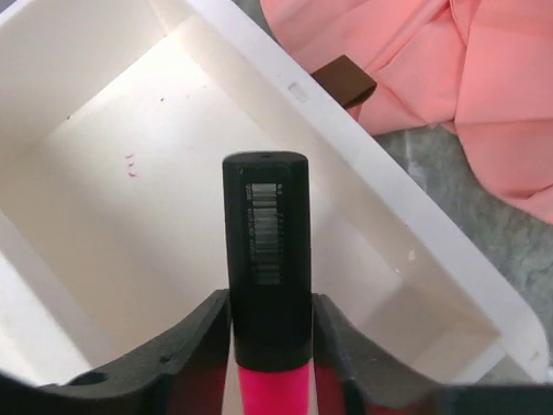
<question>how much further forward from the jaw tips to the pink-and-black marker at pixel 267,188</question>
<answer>0.5 in</answer>
